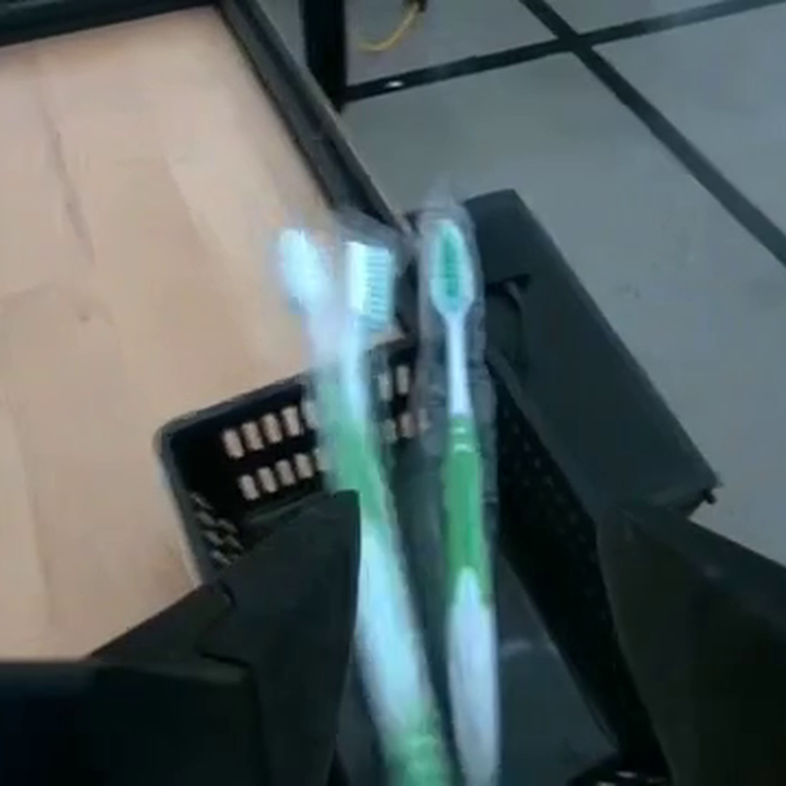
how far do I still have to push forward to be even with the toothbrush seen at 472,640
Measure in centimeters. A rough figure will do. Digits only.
7
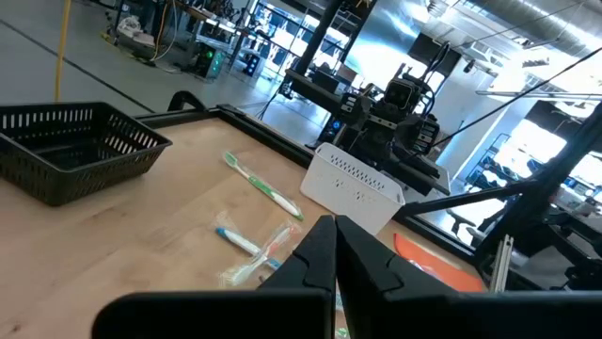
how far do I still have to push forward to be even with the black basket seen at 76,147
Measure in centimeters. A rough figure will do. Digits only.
26
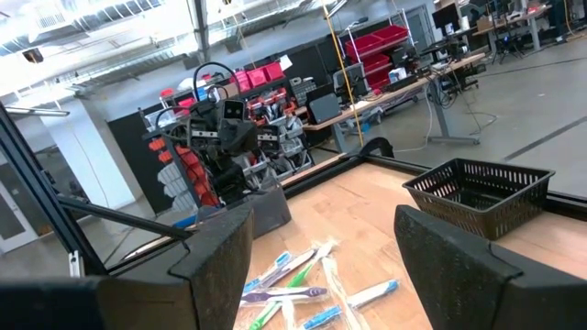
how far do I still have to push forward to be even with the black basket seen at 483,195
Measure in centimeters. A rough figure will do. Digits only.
30
